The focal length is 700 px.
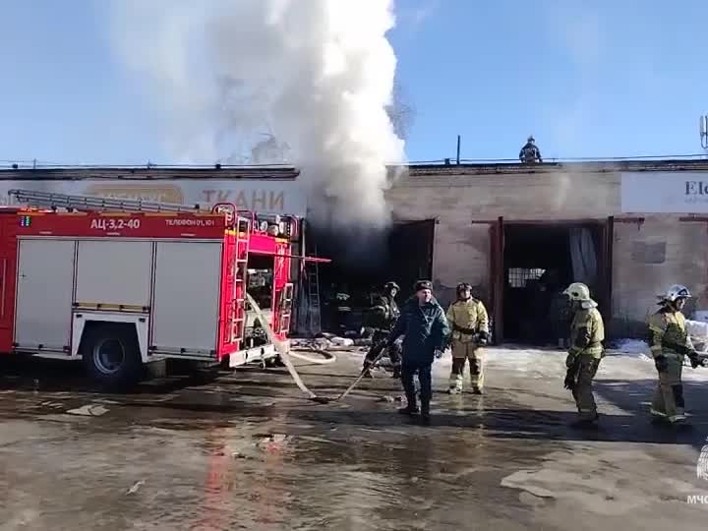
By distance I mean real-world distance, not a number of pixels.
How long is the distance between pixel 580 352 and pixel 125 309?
19.3ft

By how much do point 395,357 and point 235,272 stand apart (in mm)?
3330

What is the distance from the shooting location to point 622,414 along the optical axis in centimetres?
879

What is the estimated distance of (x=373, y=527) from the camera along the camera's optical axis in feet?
14.7

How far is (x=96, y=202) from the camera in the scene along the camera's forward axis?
11.2 meters

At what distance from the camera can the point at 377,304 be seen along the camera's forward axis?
11512mm

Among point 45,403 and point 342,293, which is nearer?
point 45,403

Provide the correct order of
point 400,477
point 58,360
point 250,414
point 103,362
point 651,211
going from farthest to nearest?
1. point 651,211
2. point 58,360
3. point 103,362
4. point 250,414
5. point 400,477

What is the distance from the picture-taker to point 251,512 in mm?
4674

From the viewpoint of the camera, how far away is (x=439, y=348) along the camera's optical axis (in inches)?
329

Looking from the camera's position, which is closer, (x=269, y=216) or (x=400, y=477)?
(x=400, y=477)

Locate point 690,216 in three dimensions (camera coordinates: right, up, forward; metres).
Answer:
(7.76, 1.12, 16.35)

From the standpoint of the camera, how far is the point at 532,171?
16843 millimetres

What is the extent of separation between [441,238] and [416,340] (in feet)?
30.4

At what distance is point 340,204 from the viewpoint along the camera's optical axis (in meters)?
16.4

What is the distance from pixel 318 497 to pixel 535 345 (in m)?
12.5

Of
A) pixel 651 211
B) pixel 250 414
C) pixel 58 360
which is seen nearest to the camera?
pixel 250 414

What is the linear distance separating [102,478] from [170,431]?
1.71m

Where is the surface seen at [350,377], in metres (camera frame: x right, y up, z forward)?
(-0.06, -1.84, 11.48)

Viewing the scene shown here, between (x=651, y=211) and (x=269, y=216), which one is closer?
(x=269, y=216)

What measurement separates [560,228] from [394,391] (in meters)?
9.29

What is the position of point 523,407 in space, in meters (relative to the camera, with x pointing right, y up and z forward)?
(2.20, -1.85, 9.15)

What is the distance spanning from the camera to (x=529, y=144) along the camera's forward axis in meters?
22.4
